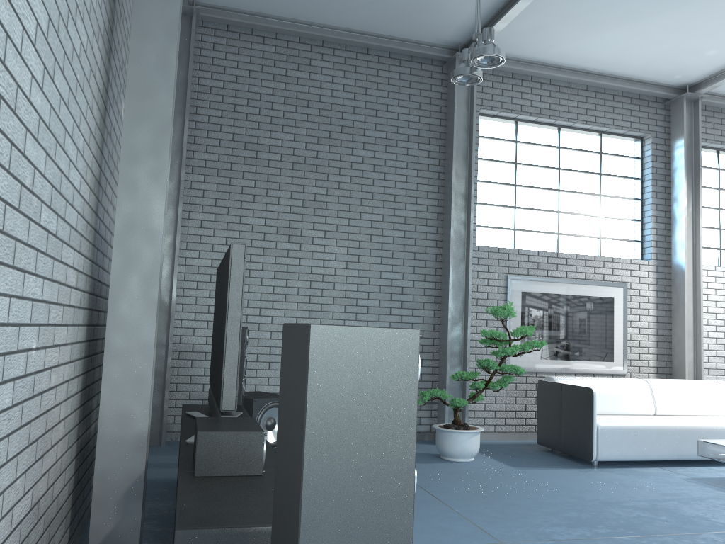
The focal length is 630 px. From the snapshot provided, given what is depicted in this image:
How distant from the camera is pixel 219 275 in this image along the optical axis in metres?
3.63

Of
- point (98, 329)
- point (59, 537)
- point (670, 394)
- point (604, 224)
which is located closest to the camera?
point (59, 537)

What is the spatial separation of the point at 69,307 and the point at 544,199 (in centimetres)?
576

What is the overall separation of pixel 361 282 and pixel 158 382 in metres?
2.10

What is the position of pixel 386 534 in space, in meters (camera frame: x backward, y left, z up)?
(-1.22, -0.05, -0.51)

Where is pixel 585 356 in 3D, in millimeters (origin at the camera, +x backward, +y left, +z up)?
(-6826, -2421, -920)

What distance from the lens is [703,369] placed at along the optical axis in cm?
689

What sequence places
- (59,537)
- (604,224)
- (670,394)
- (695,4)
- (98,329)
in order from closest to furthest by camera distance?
(59,537) < (98,329) < (695,4) < (670,394) < (604,224)

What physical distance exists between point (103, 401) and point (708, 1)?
5.69 m

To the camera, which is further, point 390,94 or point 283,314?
point 390,94

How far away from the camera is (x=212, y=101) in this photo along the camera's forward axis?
598 centimetres

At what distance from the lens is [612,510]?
12.9ft

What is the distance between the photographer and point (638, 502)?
13.6 feet

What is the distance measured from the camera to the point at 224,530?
5.50 ft

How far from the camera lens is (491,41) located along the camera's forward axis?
4.78 metres

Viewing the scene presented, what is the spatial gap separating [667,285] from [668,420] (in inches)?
85.3

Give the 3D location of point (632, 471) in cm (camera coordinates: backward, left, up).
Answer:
(-517, -222, -164)

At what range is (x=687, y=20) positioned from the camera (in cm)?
574

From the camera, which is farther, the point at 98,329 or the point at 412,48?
the point at 412,48

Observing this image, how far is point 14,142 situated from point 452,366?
514 centimetres

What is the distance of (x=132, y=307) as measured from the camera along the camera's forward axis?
2703mm

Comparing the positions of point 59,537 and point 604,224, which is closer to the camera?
point 59,537

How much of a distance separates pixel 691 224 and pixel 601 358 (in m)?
1.87
